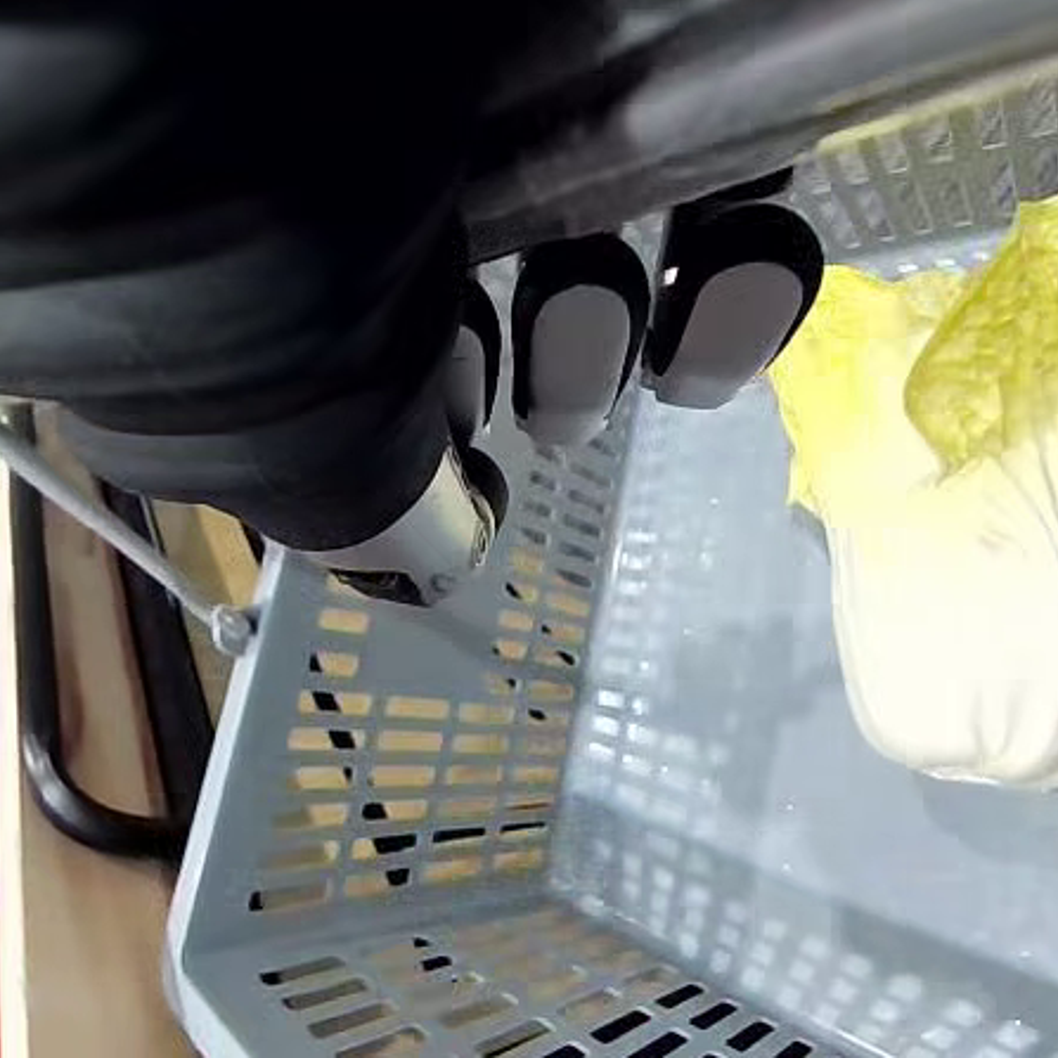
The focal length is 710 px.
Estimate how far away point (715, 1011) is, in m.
0.249
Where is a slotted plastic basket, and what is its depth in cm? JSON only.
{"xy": [571, 810], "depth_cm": 34.4}
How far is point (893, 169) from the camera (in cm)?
26.8
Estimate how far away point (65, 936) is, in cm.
28.6
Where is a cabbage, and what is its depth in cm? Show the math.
Location: (950, 401)
Endpoints: (947, 273), (956, 777)
Apparent size = sqrt((956 - 947)^2 + (777 - 273)^2) = 504 px
True size ≈ 17.8 cm
Depth = focal length * true size / apparent size = 710 * 17.8 / 504 = 25.1 cm
